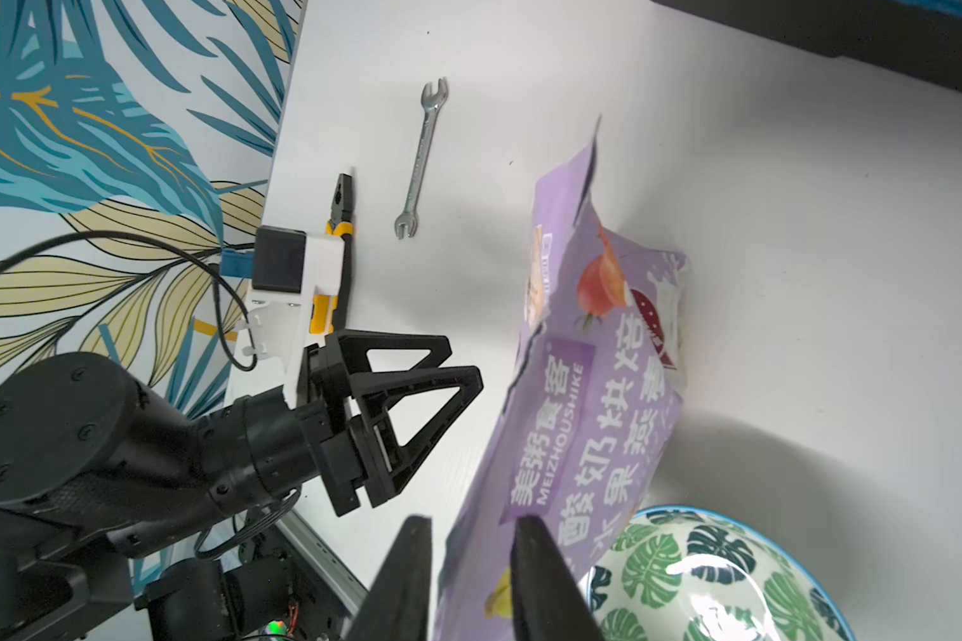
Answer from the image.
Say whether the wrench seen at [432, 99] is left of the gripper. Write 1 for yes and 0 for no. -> 1
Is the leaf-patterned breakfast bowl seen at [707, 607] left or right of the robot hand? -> Right, no doubt.
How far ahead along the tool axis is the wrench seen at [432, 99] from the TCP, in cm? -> Around 40 cm forward.
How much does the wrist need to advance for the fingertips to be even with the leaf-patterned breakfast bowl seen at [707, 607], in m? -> Close to 0.09 m.
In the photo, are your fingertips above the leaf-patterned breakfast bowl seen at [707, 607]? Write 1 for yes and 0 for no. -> 1.
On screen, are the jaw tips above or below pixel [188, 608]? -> In the camera image, the jaw tips are above pixel [188, 608].
